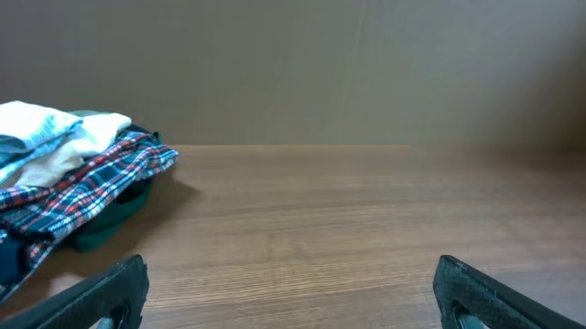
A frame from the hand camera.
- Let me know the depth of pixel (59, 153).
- About 323 millimetres.
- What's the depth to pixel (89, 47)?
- About 493 millimetres.
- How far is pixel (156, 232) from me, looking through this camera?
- About 378 millimetres.
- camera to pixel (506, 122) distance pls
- About 749 millimetres.
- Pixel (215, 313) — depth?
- About 288 millimetres.
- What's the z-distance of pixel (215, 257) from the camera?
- About 351 millimetres.
